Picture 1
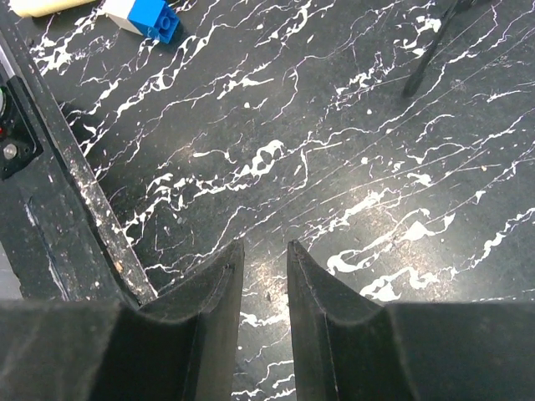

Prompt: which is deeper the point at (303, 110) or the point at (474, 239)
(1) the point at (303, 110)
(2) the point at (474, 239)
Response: 1

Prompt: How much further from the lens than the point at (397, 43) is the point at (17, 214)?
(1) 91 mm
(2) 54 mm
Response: 1

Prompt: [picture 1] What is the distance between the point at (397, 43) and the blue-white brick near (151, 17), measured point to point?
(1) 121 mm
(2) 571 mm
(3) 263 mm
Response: 3

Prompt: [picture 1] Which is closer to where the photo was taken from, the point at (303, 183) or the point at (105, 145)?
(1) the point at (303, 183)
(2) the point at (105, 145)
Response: 1

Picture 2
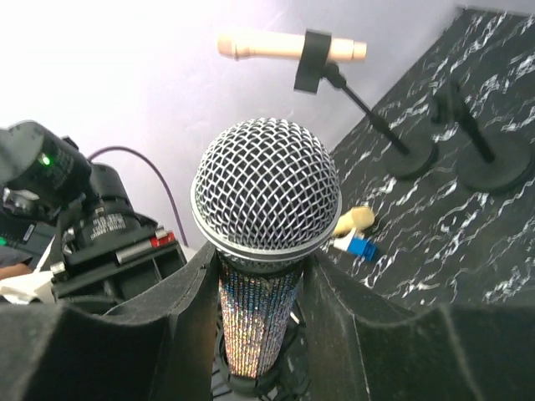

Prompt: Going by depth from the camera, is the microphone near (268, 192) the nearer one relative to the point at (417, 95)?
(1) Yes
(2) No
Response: 1

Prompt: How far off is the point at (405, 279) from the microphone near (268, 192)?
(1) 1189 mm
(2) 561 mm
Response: 2

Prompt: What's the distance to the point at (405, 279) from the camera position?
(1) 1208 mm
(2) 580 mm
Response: 2

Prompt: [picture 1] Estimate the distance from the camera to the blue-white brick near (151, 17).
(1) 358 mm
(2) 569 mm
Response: 1

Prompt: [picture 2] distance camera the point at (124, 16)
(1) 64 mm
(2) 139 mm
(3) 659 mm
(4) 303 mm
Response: 3

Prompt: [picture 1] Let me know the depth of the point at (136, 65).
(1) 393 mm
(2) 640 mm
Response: 1

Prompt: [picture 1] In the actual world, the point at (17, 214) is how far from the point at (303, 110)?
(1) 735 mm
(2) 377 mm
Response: 2

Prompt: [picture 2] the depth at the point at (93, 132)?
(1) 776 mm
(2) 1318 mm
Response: 1

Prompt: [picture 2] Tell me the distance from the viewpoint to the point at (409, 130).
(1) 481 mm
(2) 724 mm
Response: 2

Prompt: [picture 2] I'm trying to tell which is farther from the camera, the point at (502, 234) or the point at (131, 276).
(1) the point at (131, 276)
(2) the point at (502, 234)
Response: 2

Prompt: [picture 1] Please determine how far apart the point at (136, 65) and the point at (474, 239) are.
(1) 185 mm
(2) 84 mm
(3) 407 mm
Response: 3

